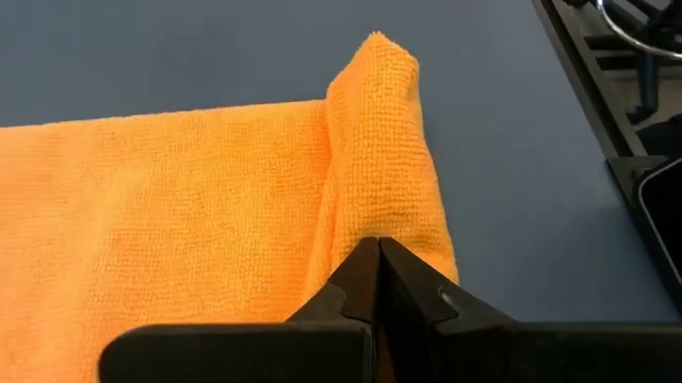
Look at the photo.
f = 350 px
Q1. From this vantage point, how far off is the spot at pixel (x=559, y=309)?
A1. Roughly 4.5 in

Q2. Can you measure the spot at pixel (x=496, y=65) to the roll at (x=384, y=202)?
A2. Roughly 4.7 in

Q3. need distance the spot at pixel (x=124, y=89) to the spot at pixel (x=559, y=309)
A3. Roughly 8.1 in

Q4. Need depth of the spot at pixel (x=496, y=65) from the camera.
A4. Roughly 6.9 in

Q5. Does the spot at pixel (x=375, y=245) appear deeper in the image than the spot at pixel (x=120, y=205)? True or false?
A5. False

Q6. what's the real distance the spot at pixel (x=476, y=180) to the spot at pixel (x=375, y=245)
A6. Roughly 2.6 in

